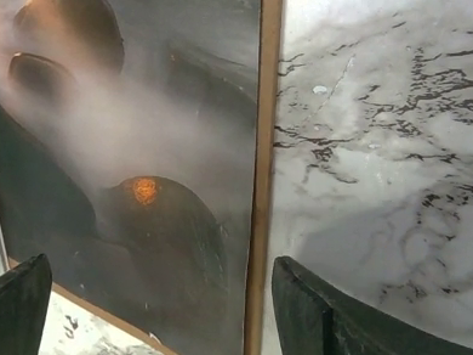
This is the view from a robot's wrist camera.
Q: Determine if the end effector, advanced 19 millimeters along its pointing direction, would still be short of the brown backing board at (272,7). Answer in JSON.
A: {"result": true}
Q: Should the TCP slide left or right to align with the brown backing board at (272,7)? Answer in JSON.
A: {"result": "right"}
